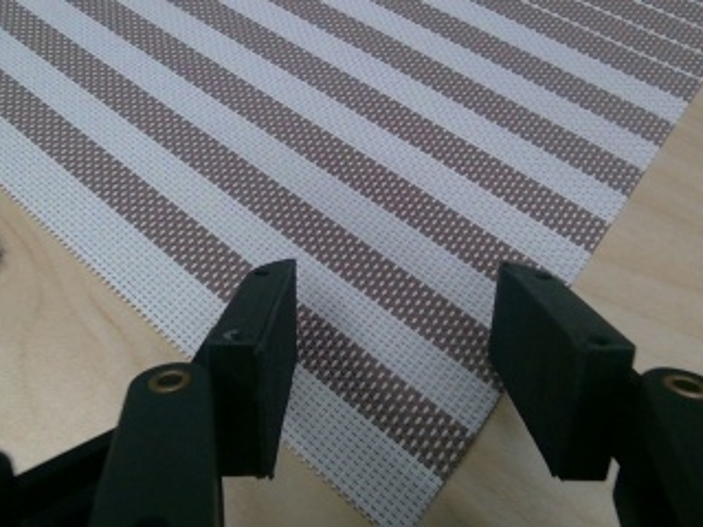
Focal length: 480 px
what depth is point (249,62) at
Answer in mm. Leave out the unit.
154
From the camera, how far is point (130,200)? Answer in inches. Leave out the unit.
5.1
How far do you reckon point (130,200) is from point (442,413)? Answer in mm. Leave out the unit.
98
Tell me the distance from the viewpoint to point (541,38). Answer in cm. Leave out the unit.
16.1
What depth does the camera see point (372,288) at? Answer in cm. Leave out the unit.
11.8
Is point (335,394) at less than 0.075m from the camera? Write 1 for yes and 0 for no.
0
